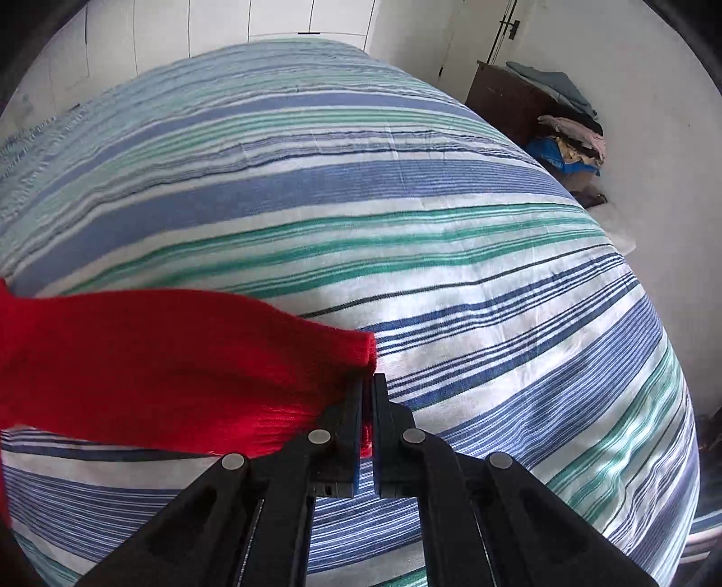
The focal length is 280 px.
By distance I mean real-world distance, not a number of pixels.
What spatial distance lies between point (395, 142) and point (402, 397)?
0.270 meters

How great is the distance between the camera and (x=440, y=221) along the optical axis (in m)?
0.206

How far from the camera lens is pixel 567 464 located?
0.440 ft

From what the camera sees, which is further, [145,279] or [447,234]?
[447,234]

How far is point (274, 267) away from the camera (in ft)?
0.541

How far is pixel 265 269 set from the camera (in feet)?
0.535

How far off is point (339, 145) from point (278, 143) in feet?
0.212

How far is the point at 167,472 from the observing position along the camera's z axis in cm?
10.2

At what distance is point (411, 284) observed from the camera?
17.2 centimetres

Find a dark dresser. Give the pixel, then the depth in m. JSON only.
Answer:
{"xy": [518, 99], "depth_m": 1.031}

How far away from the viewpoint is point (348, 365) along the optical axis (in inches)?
5.24

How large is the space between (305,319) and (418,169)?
19.3 cm

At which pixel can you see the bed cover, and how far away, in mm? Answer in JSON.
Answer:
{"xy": [406, 216], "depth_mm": 202}

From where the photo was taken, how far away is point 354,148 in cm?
25.2

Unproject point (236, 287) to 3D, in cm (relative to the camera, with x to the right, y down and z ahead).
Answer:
(-7.6, -1.6, 15.4)

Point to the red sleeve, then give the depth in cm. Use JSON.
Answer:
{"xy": [171, 361], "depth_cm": 11.9}

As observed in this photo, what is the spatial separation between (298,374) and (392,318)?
62 millimetres

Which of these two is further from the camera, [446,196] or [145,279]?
[446,196]

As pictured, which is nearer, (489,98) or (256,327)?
(256,327)

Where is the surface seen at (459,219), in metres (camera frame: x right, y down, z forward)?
(0.078, -0.078, 0.211)
